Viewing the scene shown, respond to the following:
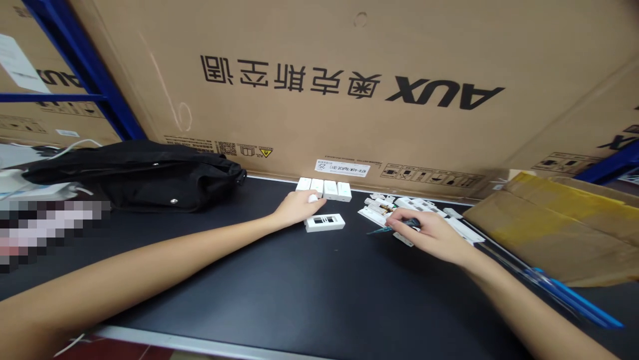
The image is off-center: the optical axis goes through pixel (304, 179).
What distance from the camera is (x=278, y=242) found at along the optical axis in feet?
0.93

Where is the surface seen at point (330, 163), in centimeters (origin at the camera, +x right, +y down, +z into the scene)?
(6.9, -5.8, 42.7)

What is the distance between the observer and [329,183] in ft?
1.47

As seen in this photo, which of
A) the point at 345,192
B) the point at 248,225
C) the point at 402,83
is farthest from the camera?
the point at 345,192

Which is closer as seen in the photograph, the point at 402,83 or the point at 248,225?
the point at 248,225

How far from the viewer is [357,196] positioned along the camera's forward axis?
440mm

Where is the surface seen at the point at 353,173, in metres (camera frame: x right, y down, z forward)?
(0.135, -0.023, 0.440)

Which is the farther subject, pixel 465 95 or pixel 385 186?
pixel 385 186

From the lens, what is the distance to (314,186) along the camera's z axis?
0.43m

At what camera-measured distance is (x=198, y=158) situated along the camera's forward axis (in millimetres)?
312

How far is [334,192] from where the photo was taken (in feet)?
1.36

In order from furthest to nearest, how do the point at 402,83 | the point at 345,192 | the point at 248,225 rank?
1. the point at 345,192
2. the point at 402,83
3. the point at 248,225

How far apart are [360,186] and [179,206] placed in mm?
437

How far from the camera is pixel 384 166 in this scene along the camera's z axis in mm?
417

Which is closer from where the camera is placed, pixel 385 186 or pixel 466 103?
pixel 466 103

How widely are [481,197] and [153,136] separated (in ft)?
3.10

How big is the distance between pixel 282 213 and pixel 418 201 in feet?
1.21

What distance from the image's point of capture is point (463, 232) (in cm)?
36.1

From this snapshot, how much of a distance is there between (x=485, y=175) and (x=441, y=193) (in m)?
0.11

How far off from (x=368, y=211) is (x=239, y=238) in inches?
11.43

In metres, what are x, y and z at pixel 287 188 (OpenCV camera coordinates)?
(-0.058, 0.040, 0.530)

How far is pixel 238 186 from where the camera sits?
1.339ft

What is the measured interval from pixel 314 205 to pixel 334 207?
0.313ft
